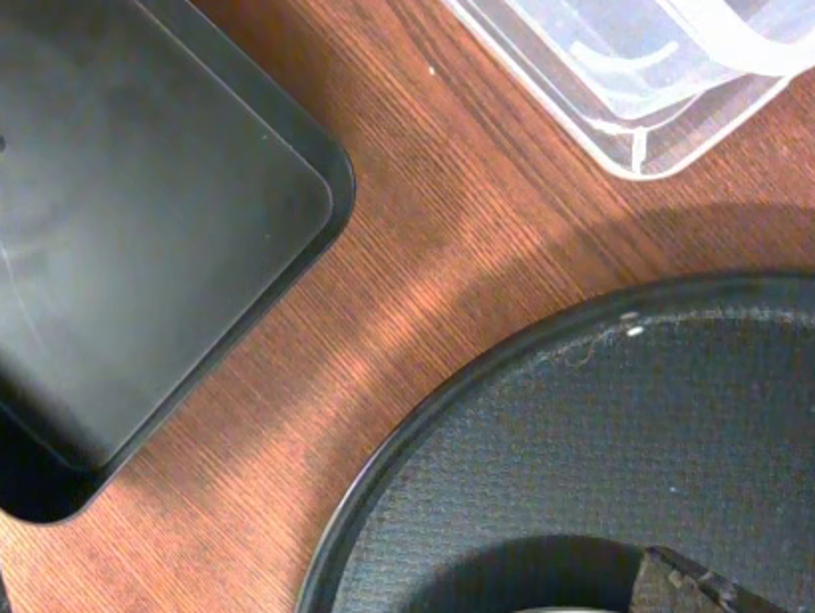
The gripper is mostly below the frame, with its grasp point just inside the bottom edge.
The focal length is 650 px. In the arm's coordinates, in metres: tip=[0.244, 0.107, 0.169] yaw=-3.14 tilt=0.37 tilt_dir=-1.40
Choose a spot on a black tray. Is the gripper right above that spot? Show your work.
Black tray: pixel (26, 190)
Going straight down, the gripper lands at: (352, 401)
Offset right in the picture ≈ -0.138 m
Offset up in the picture ≈ 0.088 m
Picture right, in the arm's axes = (cos(yaw), sin(yaw)) = (cos(-3.14), sin(-3.14)) = (-1.000, -0.002)
Picture up, in the arm's axes = (-sin(yaw), cos(yaw)) = (0.002, -1.000)
Move = offset right × picture right + offset up × picture up = -0.138 × (-1.000, -0.002) + 0.088 × (0.002, -1.000) = (0.138, -0.088) m
Target = tip + move = (0.244, 0.107) + (0.138, -0.088) = (0.382, 0.019) m
Distance to move = √(0.138² + (-0.088)²) = 0.164 m
Lined up (within 0.02 m)? 0.164 ≥ 0.02, so no
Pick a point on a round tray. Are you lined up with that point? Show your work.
Round tray: pixel (714, 416)
Going straight down, the gripper lands at: (352, 401)
Offset right in the picture ≈ 0.149 m
Offset up in the picture ≈ -0.003 m
Picture right, in the arm's axes = (cos(yaw), sin(yaw)) = (cos(-3.14), sin(-3.14)) = (-1.000, -0.002)
Picture up, in the arm's axes = (-sin(yaw), cos(yaw)) = (0.002, -1.000)
Move = offset right × picture right + offset up × picture up = 0.149 × (-1.000, -0.002) + (-0.003) × (0.002, -1.000) = (-0.149, 0.003) m
Target = tip + move = (0.244, 0.107) + (-0.149, 0.003) = (0.095, 0.110) m
Distance to move = √((-0.149)² + 0.003²) = 0.149 m
Lined up (within 0.02 m)? 0.149 ≥ 0.02, so no
